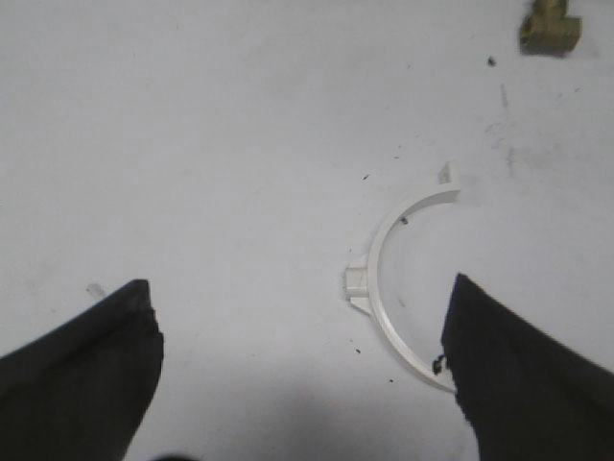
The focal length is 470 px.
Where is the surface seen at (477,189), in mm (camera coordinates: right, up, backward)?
(110, 13, -306)

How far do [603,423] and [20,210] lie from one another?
0.321 meters

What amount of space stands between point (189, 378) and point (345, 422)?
89 mm

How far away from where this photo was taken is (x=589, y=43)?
13.80 inches

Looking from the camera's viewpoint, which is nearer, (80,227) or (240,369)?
(240,369)

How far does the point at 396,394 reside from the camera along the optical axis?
0.260 m

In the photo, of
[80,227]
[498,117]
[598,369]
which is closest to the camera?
[598,369]

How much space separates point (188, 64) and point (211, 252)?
5.57 inches

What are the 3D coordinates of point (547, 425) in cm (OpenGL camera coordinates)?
(3.8, -3.4, -7.5)

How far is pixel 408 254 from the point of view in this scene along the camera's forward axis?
290 mm

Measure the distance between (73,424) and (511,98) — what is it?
33.1 centimetres

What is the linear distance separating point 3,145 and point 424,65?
293 mm

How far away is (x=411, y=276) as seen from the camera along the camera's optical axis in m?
0.285

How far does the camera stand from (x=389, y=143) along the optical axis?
318 millimetres

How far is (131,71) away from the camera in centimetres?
33.6

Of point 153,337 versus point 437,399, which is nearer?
point 153,337

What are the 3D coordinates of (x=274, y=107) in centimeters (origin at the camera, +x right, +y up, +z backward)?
(-2.3, 7.1, -32.7)

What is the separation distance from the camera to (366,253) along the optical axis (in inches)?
11.34

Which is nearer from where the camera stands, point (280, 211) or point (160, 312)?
point (160, 312)

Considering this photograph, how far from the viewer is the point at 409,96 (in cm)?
33.2

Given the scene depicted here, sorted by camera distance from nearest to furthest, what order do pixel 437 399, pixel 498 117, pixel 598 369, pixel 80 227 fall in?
pixel 598 369 < pixel 437 399 < pixel 80 227 < pixel 498 117

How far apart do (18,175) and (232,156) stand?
0.137 meters

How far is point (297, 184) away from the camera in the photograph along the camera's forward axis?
1.004 feet
